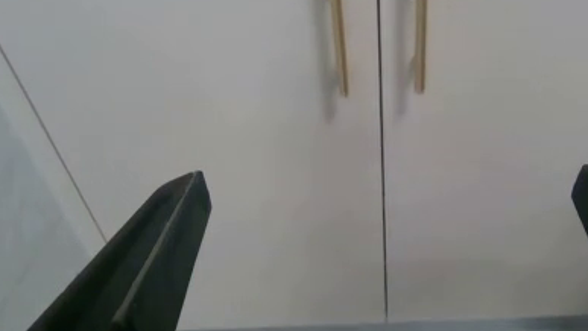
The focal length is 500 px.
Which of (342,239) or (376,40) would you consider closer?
(376,40)

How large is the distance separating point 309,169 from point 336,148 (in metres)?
0.05

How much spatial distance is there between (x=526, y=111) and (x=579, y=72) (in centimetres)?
7.1

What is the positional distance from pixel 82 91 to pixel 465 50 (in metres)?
0.43

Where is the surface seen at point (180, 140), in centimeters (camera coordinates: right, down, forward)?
(-13.7, -2.9, 62.8)

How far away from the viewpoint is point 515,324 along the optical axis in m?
0.88

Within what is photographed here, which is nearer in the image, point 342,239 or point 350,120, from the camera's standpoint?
point 350,120

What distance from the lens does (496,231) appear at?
0.68m

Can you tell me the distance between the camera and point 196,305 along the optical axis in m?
0.82

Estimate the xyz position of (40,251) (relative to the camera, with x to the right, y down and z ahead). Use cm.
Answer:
(-32.6, 11.3, 66.5)

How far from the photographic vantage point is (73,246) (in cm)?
73.3

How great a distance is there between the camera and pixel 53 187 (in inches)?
27.05

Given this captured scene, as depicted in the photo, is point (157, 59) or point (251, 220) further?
point (251, 220)

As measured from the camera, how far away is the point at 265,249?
28.94 inches

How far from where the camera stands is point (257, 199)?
67.7cm

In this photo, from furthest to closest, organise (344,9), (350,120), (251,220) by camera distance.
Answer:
(251,220), (350,120), (344,9)

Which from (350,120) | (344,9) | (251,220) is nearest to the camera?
(344,9)

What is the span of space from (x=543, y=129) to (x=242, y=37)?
36.9 cm

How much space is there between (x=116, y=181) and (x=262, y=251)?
0.726 feet

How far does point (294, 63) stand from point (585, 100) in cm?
34.2

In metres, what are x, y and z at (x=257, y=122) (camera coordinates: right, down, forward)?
(-0.042, -0.050, 0.604)

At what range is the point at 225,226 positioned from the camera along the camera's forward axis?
710mm

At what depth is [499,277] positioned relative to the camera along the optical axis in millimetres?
734
